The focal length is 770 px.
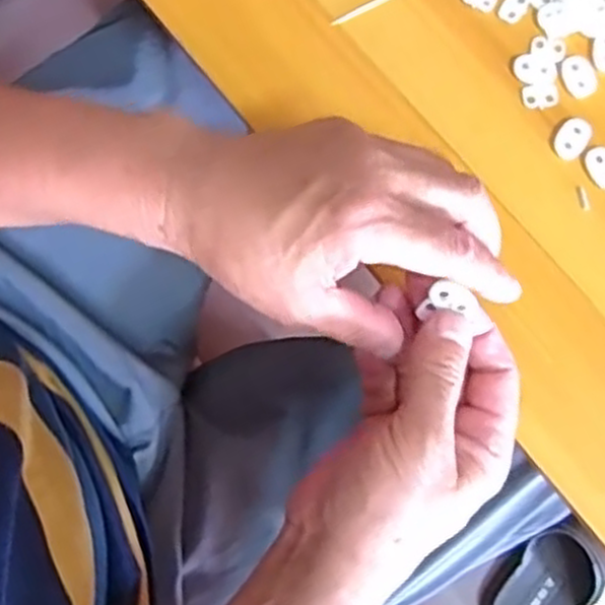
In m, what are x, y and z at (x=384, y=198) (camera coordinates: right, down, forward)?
(0.032, -0.042, 0.299)

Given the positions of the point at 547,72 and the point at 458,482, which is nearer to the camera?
the point at 458,482

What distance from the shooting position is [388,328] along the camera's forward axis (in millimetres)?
342

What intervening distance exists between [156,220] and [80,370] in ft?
0.596

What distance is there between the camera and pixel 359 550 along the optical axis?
31.0 cm

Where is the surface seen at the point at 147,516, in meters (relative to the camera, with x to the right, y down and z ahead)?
(-0.089, 0.121, 0.460)

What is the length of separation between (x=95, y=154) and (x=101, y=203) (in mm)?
21

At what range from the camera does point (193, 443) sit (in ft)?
1.574

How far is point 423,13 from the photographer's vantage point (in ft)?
1.351

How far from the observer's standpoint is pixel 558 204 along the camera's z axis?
39.9cm

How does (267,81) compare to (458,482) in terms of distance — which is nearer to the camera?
(458,482)

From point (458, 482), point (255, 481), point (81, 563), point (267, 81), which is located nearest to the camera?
point (458, 482)

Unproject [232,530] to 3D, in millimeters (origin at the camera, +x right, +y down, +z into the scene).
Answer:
(-39, 127, 451)

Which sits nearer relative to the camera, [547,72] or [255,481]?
[547,72]

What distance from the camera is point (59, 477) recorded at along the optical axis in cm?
38.4

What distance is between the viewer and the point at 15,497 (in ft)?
1.159

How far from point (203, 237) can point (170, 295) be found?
218 millimetres

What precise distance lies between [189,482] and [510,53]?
1.001 feet

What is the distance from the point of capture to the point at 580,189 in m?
0.397

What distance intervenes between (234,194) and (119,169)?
0.050m

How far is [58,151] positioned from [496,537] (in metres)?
0.342

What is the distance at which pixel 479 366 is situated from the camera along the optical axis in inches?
13.81

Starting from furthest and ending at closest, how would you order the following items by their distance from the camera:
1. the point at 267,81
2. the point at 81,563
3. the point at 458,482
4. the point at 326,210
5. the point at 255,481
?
the point at 255,481 → the point at 267,81 → the point at 81,563 → the point at 458,482 → the point at 326,210
